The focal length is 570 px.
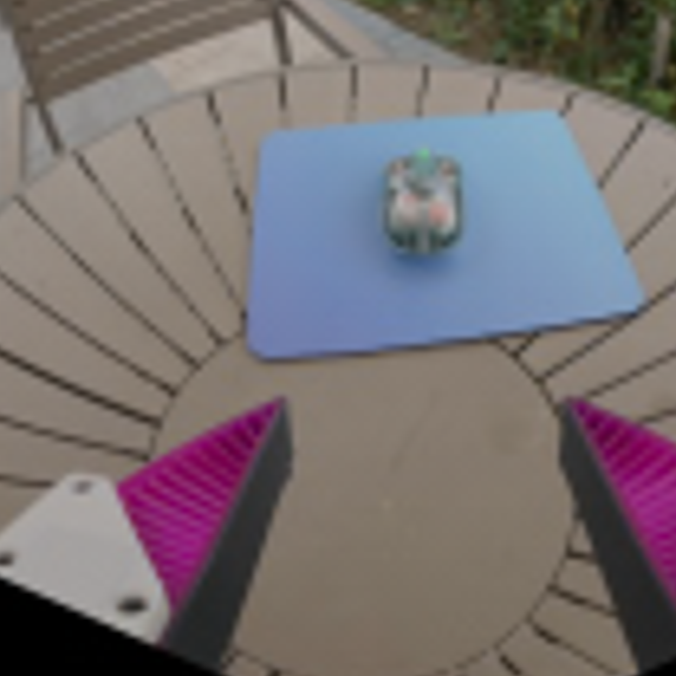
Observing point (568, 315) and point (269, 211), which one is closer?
point (568, 315)

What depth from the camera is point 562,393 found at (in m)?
0.321

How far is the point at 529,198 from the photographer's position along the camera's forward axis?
0.392m

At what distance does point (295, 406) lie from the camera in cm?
33.9

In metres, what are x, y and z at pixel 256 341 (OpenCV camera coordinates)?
(-0.051, 0.003, 0.359)

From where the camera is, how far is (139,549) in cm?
9.4

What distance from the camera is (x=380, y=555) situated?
0.290 m

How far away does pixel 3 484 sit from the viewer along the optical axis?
0.324 metres

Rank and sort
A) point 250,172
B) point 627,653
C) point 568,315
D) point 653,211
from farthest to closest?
point 250,172 → point 653,211 → point 568,315 → point 627,653

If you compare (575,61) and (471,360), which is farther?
(575,61)

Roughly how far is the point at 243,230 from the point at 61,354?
165 millimetres

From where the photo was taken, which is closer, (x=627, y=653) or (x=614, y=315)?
(x=627, y=653)

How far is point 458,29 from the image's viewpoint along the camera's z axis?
5.759 feet

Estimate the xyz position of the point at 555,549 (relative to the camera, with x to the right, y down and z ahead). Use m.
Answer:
(0.109, 0.120, 0.277)

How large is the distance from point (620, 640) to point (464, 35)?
6.409 ft

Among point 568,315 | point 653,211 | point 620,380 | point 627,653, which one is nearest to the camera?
point 627,653

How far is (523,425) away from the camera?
1.036ft

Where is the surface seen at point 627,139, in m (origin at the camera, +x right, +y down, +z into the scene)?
(0.246, -0.162, 0.419)

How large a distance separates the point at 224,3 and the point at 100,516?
942 millimetres

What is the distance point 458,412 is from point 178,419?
6.58 inches

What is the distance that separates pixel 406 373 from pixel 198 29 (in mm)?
779

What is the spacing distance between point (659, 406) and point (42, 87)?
96.6 cm

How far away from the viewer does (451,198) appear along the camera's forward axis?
36.4 centimetres
